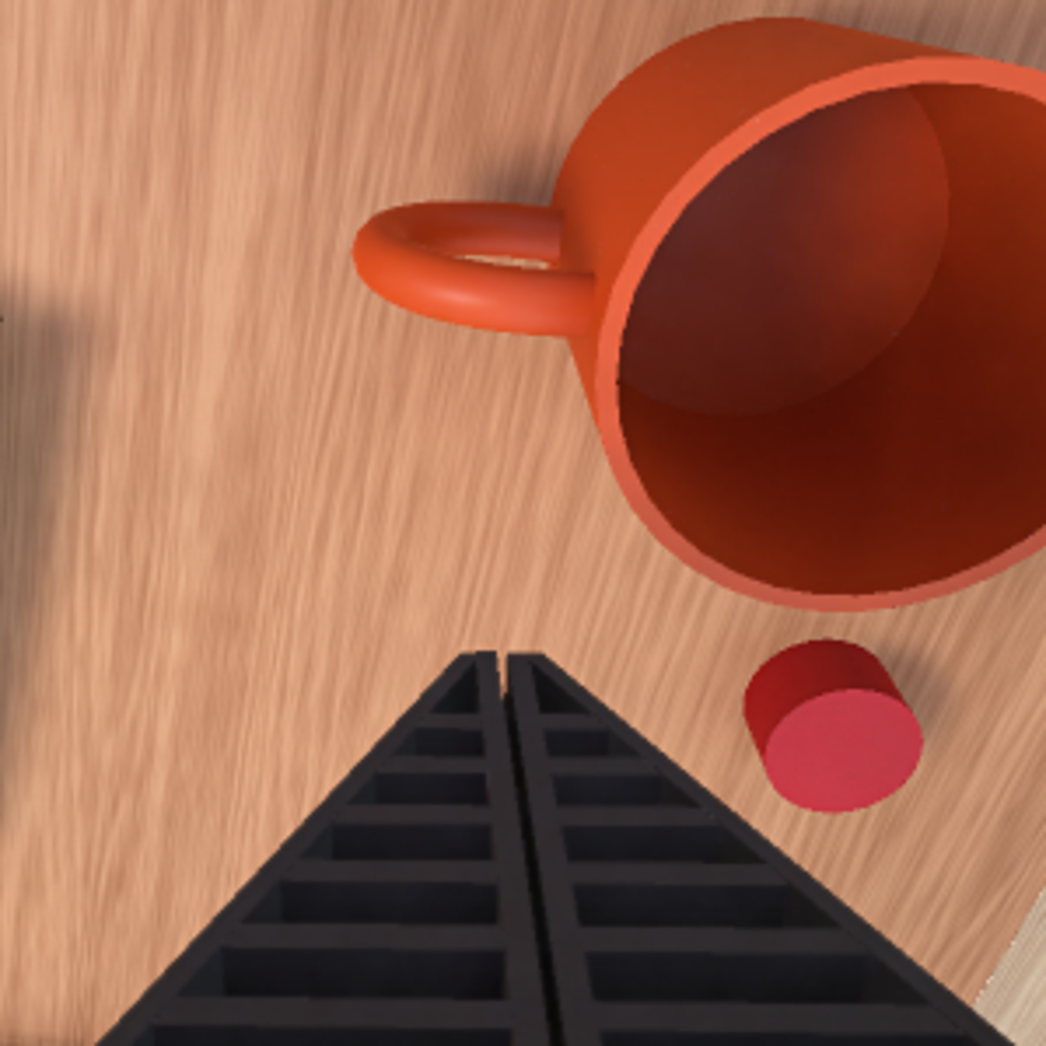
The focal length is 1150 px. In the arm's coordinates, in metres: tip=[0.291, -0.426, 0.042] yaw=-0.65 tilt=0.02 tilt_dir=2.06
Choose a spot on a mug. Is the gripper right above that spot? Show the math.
Mug: at (837, 306)
Where the gripper would land: (466, 343)
Offset right in the picture ~ 0.074 m
Offset up in the picture ~ 0.010 m
Picture right, in the arm's axes = (cos(yaw), sin(yaw)) = (cos(-0.65), sin(-0.65)) = (0.796, -0.605)
Picture up, in the arm's axes = (-sin(yaw), cos(yaw)) = (0.605, 0.796)
Move = offset right * picture right + offset up * picture up = 0.074 * (0.796, -0.605) + 0.010 * (0.605, 0.796) = (0.065, -0.037) m
Target = tip + move = (0.291, -0.426) + (0.065, -0.037) = (0.356, -0.463) m
Distance to move = sqrt(0.065**2 + (-0.037)**2) = 0.075 m
Lined up (within 0.02 m)? 0.075 >= 0.02, so no
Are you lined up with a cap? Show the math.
Cap: at (830, 725)
Where the gripper would land: (466, 343)
Offset right in the picture ~ 0.083 m
Offset up in the picture ~ -0.083 m
Picture right, in the arm's axes = (cos(yaw), sin(yaw)) = (cos(-0.65), sin(-0.65)) = (0.796, -0.605)
Picture up, in the arm's axes = (-sin(yaw), cos(yaw)) = (0.605, 0.796)
Move = offset right * picture right + offset up * picture up = 0.083 * (0.796, -0.605) + (-0.083) * (0.605, 0.796) = (0.016, -0.116) m
Target = tip + move = (0.291, -0.426) + (0.016, -0.116) = (0.307, -0.542) m
Distance to move = sqrt(0.016**2 + (-0.116)**2) = 0.117 m
Lined up (within 0.02 m)? 0.117 >= 0.02, so no
